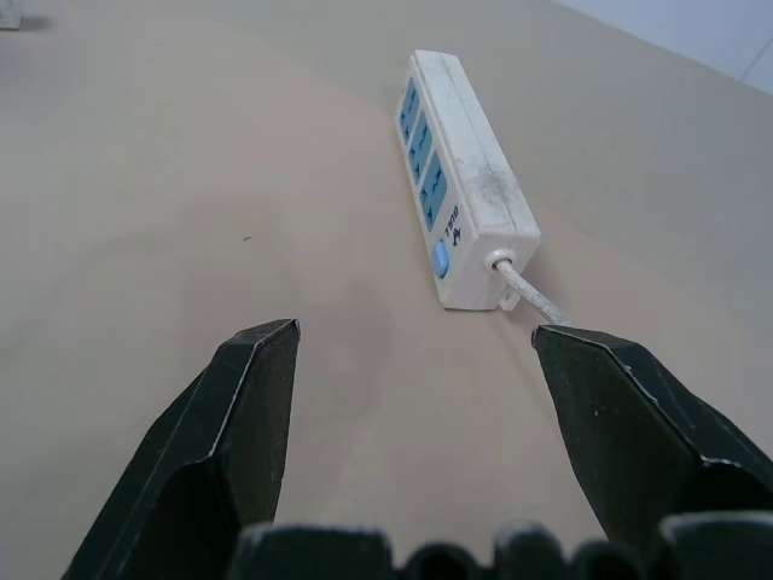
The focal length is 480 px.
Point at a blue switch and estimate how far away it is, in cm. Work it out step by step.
Pixel: (439, 259)
Edges: (440, 241), (440, 277)
Span in pixels = 277 − 241 = 36 px
Real span ≈ 1.8 cm
Distance from the camera = focal length × real span ÷ span in pixels = 480 × 1.8 ÷ 36 = 24.0 cm
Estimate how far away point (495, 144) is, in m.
0.249
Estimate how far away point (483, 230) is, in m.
0.203
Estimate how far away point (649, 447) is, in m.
0.066
